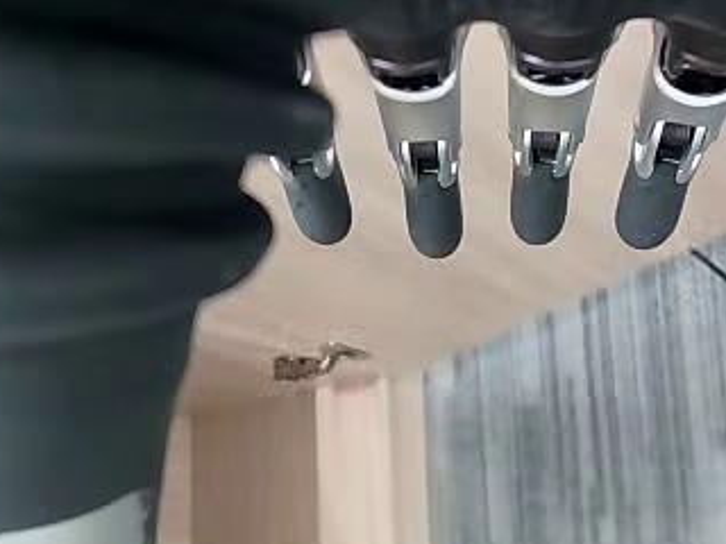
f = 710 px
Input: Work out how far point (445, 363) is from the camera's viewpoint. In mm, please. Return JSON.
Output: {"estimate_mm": 821}
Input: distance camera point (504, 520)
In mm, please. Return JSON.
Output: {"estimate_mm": 725}
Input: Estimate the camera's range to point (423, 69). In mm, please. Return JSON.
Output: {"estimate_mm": 108}
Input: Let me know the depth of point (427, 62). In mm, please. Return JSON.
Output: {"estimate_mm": 105}
